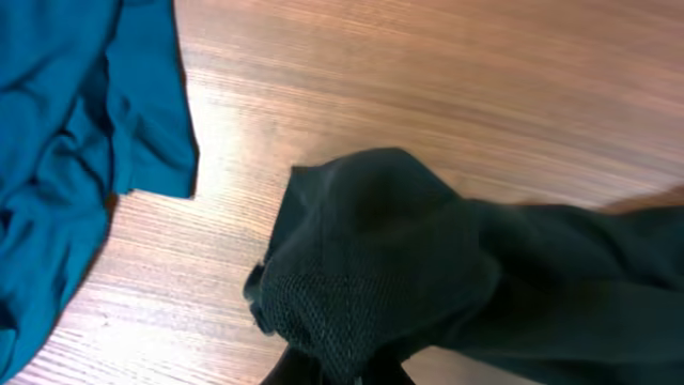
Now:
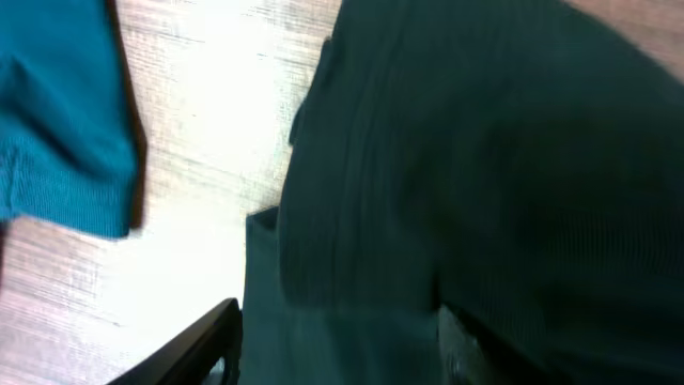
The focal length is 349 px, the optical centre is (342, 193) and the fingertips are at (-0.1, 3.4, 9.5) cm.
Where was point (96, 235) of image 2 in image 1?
[173, 197]
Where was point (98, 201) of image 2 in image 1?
[176, 179]
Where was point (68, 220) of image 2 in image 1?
[160, 190]
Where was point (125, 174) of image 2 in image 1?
[189, 166]
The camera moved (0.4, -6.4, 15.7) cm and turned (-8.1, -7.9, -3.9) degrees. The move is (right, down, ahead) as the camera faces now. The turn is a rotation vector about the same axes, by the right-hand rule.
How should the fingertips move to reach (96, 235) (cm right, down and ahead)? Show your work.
Same point in image 1: (173, 197)
Lens distortion: small
With the camera's turn undone = (173, 197) rotated by (8.1, 7.9, 3.9) degrees = (229, 139)
Parallax in x = 229 - 96 = 133 px
Pixels from centre = 229 - 342 = -113 px
Depth = (focal length * move right - pixels from centre * move ahead) / parallax = (349 * 0.4 - (-113) * 15.7) / 133 = (139.6 - (-1774.1)) / 133 = 1913.7 / 133 = 14.4 cm
Right of the camera ~ -10.3 cm
Down from the camera ~ 1.8 cm
From the fingertips = (right, down, depth) - fingertips = (-10.3, 1.8, 14.4) - (-0.1, 3.4, 9.5) = (-10.2, -1.6, 4.9) cm
Between the fingers? no
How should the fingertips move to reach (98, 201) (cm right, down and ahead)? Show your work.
Same point in image 1: (176, 179)
Lens distortion: small
With the camera's turn undone = (176, 179) rotated by (8.1, 7.9, 3.9) degrees = (232, 122)
Parallax in x = 232 - 98 = 134 px
Pixels from centre = 232 - 342 = -110 px
Depth = (focal length * move right - pixels from centre * move ahead) / parallax = (349 * 0.4 - (-110) * 15.7) / 134 = (139.6 - (-1727)) / 134 = 1866.6 / 134 = 13.9 cm
Right of the camera = (x - centre x) * depth / focal length = (98 - 342) * 13.9 / 349 = -9.7 cm
Down from the camera = (y - centre y) * depth / focal length = (201 - 193) * 13.9 / 349 = 0.3 cm
From the fingertips = (right, down, depth) - fingertips = (-9.7, 0.3, 13.9) - (-0.1, 3.4, 9.5) = (-9.6, -3.1, 4.4) cm
Between the fingers? no
